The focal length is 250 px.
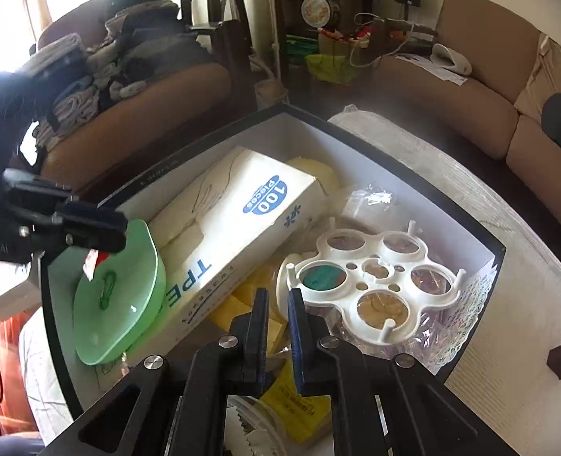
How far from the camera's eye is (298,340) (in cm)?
8.5

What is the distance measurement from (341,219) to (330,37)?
122.2cm

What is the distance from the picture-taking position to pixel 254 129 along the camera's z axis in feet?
0.81

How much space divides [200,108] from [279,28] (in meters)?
0.64

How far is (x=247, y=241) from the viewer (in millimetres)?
160

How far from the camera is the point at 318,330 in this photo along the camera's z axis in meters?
0.09

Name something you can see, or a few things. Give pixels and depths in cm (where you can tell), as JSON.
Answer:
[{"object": "clear tub", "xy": [258, 439]}, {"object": "box", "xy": [401, 168], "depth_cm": 19.3}, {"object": "chair", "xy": [143, 97], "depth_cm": 57.2}, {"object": "white glove carton", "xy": [238, 228], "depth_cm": 17.0}, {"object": "white ring holder", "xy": [374, 280]}]

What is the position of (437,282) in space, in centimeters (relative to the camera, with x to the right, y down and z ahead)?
(11.7, 4.1, 15.2)

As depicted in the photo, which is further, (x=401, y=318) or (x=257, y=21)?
(x=257, y=21)

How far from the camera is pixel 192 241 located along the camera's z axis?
180 millimetres

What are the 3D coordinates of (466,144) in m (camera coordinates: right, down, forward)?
(0.653, -0.291, 0.639)

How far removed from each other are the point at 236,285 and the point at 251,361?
0.311 feet

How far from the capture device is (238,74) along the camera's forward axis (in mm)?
703

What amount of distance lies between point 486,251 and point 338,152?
0.17 metres

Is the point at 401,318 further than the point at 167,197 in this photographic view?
No

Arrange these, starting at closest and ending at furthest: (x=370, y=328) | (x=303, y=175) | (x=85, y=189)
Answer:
(x=370, y=328) < (x=303, y=175) < (x=85, y=189)

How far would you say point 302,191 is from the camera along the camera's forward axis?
16.5cm

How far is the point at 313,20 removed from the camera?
3.661 feet
